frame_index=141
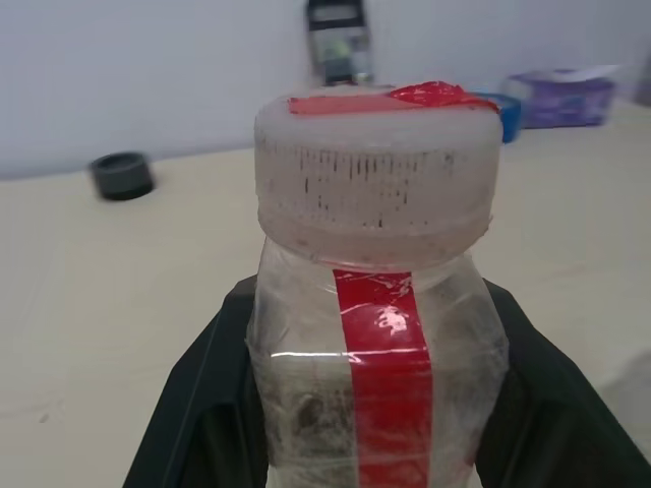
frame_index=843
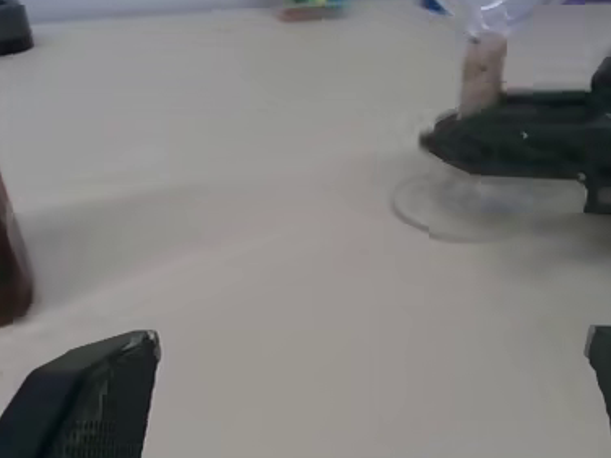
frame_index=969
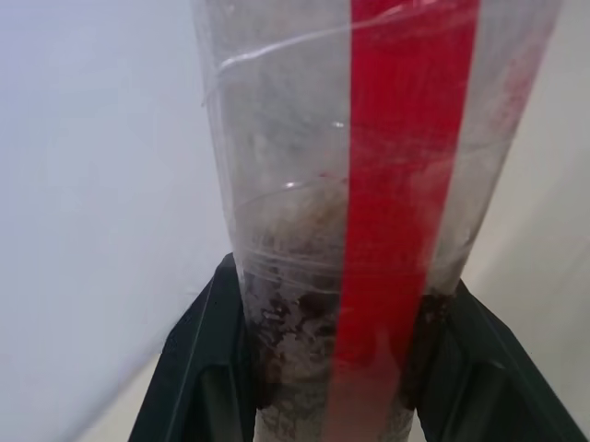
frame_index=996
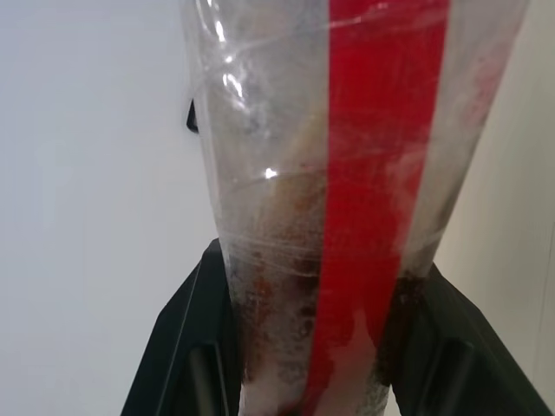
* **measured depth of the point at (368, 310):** 6 cm
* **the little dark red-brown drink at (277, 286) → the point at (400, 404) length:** 3 cm
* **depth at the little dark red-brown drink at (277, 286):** 6 cm
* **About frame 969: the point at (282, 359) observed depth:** 6 cm
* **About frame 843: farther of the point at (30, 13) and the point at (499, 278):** The point at (30, 13)
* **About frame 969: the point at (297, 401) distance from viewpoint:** 6 cm
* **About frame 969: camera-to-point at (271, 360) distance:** 6 cm
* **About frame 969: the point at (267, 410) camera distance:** 7 cm
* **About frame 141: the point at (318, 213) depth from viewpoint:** 6 cm
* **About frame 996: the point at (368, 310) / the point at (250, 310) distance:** 2 cm
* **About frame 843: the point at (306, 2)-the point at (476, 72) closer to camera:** The point at (476, 72)
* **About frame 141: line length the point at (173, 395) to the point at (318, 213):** 4 cm
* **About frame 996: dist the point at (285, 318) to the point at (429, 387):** 3 cm
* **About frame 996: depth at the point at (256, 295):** 6 cm
